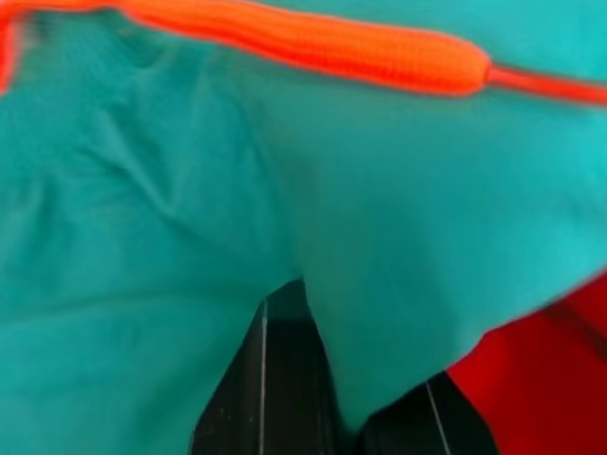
- The spot at x=204, y=211 vs the spot at x=382, y=340, which is nearer the lens?
- the spot at x=382, y=340
- Camera-to-spot at x=76, y=237 range? [centimetres]
- about 11.6 cm
- Which is nearest the camera out of the spot at x=156, y=367 and the spot at x=436, y=437?
- the spot at x=436, y=437
